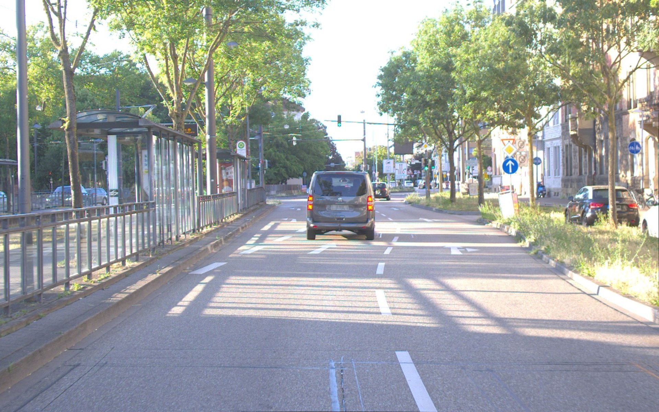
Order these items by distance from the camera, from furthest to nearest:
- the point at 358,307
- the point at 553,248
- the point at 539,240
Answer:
the point at 539,240, the point at 553,248, the point at 358,307

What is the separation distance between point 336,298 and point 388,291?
1.11 metres

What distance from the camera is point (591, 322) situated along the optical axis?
516 inches

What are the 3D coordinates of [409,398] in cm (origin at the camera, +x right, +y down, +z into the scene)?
(59, 140, 845)

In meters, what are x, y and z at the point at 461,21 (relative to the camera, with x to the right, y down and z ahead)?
(6.43, -8.58, 56.21)

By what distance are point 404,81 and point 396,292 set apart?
51089mm

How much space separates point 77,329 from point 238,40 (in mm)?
25087

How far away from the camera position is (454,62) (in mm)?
54170

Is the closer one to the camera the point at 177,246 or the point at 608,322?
the point at 608,322

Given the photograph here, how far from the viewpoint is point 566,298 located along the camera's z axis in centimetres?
1572

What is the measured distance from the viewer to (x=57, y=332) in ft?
34.6

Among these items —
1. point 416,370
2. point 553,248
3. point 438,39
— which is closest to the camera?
point 416,370

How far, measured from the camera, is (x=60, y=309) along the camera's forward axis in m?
12.4

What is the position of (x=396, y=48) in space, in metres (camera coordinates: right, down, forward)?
(4.12, -9.02, 69.79)

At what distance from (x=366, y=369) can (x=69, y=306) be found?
4322mm

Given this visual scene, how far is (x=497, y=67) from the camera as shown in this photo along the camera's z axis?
45086 millimetres

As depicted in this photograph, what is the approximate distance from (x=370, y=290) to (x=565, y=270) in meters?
4.92

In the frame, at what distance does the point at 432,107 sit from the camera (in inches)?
2585

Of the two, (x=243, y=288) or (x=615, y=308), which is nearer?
(x=615, y=308)

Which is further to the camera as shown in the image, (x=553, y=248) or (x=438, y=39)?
(x=438, y=39)

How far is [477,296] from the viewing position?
15790 mm

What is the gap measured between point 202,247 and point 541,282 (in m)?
8.70

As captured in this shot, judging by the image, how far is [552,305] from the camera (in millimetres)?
14812
